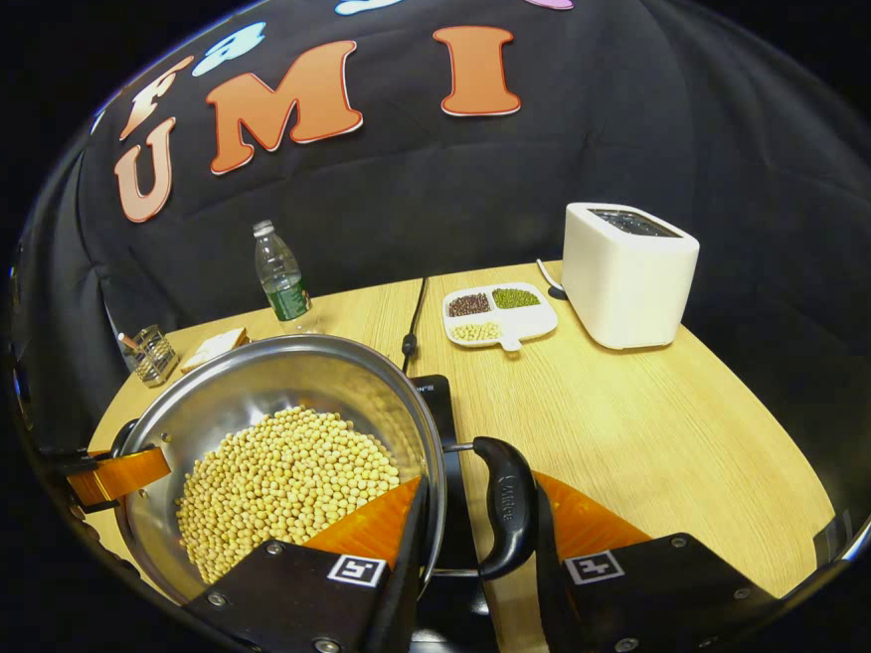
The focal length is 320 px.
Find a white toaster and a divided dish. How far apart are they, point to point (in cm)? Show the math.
White toaster: at (625, 272), depth ≈ 31.0 cm
Divided dish: at (499, 316), depth ≈ 46.8 cm
Gap in the image plane ≈ 13.4 cm
Depth gap = 46.8 - 31.0 = 15.8 cm
Straight-line distance = √(gap in the image plane² + depth gap²) = √(13.4² + 15.8²) = 20.7 cm
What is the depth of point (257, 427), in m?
0.247
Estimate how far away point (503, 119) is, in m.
0.501
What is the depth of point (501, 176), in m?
0.587
